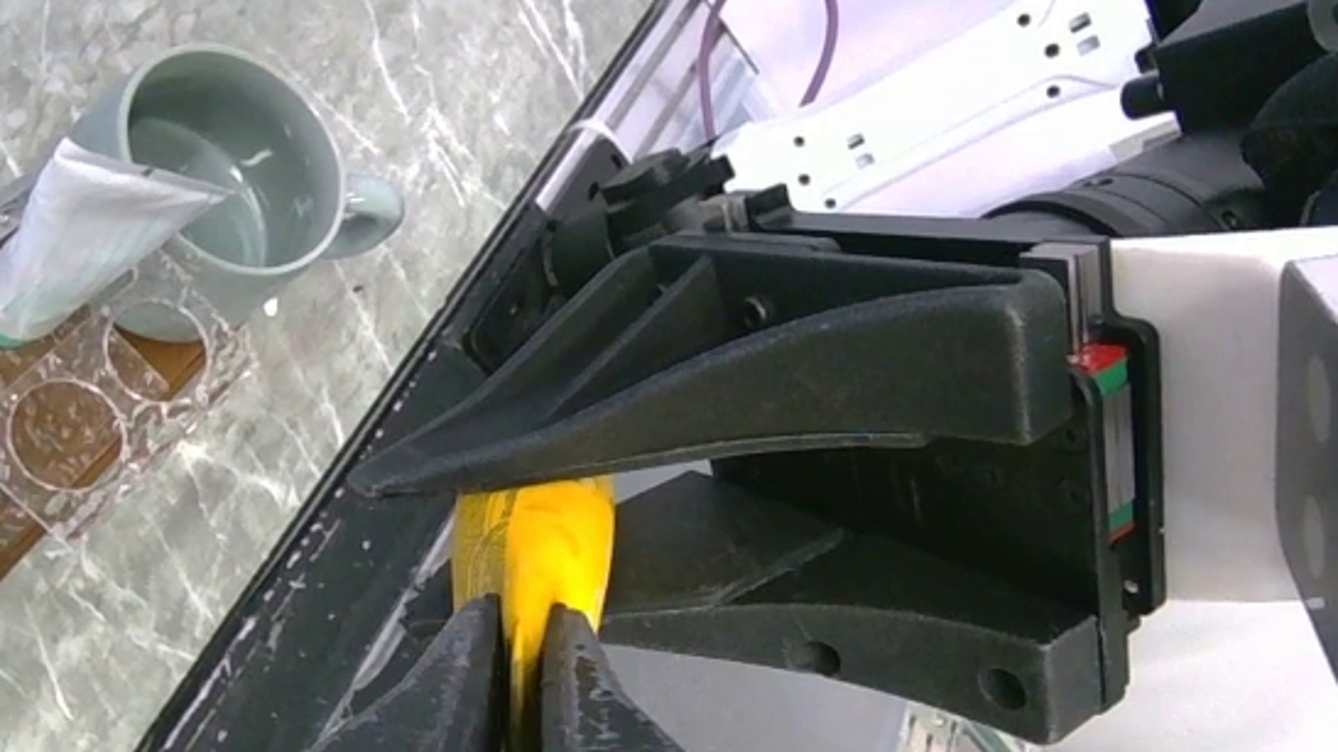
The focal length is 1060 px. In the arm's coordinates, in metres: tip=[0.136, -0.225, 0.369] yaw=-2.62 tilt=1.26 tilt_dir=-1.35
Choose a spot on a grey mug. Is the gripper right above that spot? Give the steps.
Grey mug: pixel (204, 116)
Where the gripper would land: (530, 625)
Offset right in the image ≈ 0.045 m, after correcting for the viewing angle (in raw pixels, the point is left of the landing spot)
Offset up in the image ≈ 0.247 m
Image right, in the arm's axes = (cos(yaw), sin(yaw)) = (cos(-2.62), sin(-2.62)) = (-0.867, -0.498)
Image up, in the arm's axes = (-sin(yaw), cos(yaw)) = (0.498, -0.867)
Move = offset right · image right + offset up · image up = 0.045 · (-0.867, -0.498) + 0.247 · (0.498, -0.867) = (0.084, -0.237) m
Goal = tip + move = (0.136, -0.225) + (0.084, -0.237) = (0.220, -0.462) m
Length of the move = √(0.084² + (-0.237)²) = 0.251 m
Lined up (within 0.02 m)? 0.251 ≥ 0.02, so no
